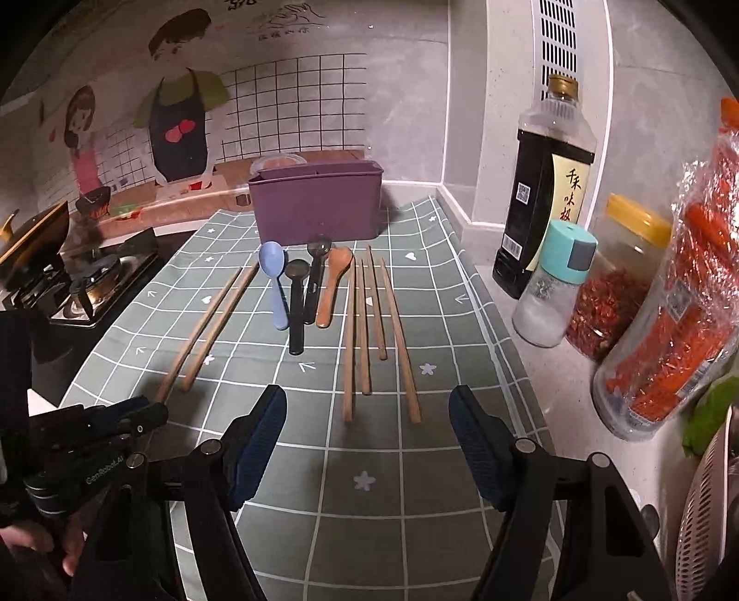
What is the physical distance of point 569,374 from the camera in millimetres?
216

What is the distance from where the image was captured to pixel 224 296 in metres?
0.307

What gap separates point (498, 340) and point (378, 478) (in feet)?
0.527

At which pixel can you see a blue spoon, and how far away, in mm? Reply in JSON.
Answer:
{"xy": [274, 278], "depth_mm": 327}

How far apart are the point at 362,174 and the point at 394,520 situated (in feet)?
1.220

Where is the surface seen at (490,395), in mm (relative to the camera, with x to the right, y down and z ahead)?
(94, 63, 199)

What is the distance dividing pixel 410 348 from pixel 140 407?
0.728 ft

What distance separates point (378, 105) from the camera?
1.300 feet

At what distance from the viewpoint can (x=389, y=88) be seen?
1.224ft

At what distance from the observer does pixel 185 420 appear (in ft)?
0.585

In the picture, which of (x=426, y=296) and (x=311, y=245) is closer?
(x=426, y=296)

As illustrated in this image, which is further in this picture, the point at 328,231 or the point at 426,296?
the point at 328,231

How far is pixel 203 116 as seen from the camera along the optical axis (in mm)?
384

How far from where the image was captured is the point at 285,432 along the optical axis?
177 mm

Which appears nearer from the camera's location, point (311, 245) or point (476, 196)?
point (476, 196)

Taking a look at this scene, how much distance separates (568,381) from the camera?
210mm

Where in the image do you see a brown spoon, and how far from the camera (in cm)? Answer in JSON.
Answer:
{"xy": [333, 282], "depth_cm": 31.4}

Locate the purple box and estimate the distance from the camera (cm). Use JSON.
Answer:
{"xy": [317, 208], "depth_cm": 36.8}

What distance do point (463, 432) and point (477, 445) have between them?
0.012m

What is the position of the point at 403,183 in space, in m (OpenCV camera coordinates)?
(0.064, -0.240, 0.486)
